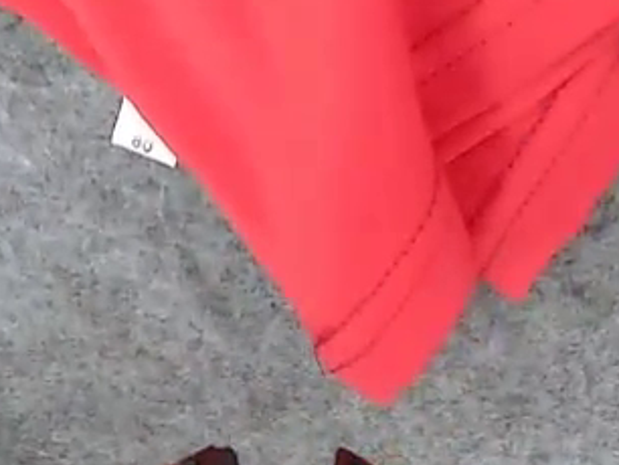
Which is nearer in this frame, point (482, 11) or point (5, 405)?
point (482, 11)

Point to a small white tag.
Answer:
(146, 134)

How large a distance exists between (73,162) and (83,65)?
2.1 centimetres

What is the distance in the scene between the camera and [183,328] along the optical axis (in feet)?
0.693

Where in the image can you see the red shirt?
(387, 87)

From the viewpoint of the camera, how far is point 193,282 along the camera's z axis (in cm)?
20.6

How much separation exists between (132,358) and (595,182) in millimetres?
111

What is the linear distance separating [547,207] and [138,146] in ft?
0.278

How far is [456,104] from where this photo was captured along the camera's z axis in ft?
0.558

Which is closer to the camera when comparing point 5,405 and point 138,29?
point 138,29

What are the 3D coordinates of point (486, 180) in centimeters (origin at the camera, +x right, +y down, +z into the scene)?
(3.5, -1.0, 18.0)

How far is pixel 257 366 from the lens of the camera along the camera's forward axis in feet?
0.700

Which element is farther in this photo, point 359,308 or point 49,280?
point 49,280

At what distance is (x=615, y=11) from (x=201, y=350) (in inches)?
4.48

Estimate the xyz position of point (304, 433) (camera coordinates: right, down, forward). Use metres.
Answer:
(-0.001, 0.049, 0.220)

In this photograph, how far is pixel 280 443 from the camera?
22.2 cm

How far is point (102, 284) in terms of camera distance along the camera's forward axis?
20.8 centimetres

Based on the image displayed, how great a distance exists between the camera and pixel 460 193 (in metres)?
0.182

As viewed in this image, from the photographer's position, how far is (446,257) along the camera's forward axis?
17.5cm
